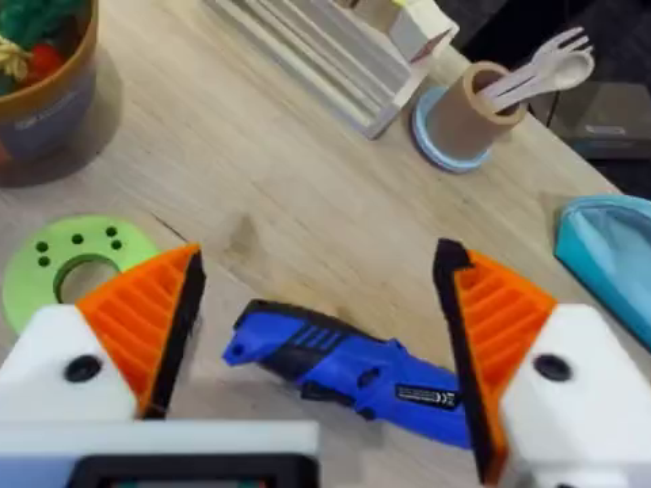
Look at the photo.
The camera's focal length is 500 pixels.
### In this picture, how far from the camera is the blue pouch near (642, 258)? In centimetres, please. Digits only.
41.9

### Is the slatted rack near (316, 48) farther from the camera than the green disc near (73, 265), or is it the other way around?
slatted rack

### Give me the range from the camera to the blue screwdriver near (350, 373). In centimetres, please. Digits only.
30.9

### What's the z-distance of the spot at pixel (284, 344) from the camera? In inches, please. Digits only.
11.9

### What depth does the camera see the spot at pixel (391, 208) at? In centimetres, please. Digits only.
40.3

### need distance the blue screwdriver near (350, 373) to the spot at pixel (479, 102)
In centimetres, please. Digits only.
22.2

